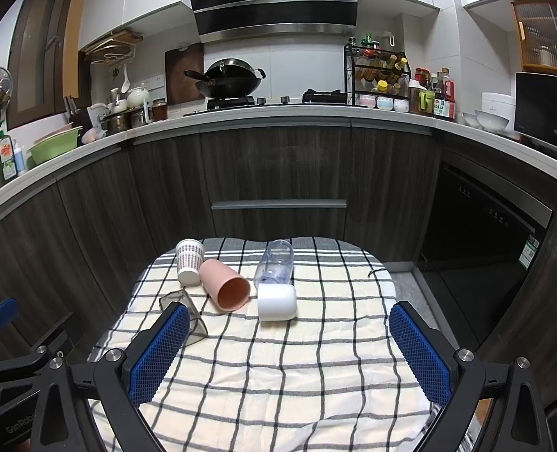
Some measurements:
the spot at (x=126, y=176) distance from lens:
95.0cm.
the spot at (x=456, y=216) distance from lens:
73.9cm.
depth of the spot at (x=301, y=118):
85.4cm.
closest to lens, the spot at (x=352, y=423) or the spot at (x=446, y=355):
The spot at (x=446, y=355).
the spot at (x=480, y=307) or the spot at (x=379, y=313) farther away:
The spot at (x=480, y=307).
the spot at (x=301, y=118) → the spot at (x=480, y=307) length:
93.9cm.
